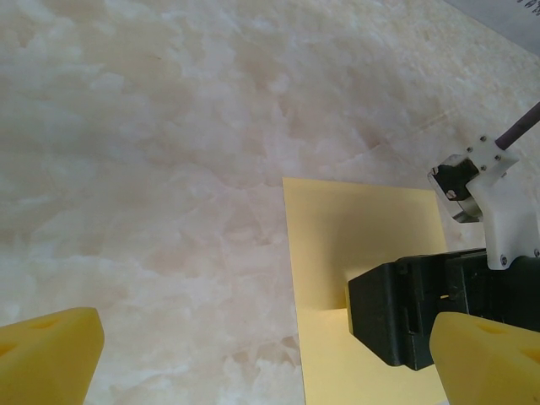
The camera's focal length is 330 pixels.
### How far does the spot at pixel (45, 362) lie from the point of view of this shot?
7.2 cm

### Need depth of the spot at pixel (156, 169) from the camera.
21.1 cm

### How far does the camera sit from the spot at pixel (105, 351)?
17.3 cm

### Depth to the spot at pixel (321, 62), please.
31.2 cm

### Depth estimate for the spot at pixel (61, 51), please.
20.0 cm

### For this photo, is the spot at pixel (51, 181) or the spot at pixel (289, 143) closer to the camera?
The spot at pixel (51, 181)

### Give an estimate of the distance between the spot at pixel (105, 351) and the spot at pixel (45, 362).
11.6 cm

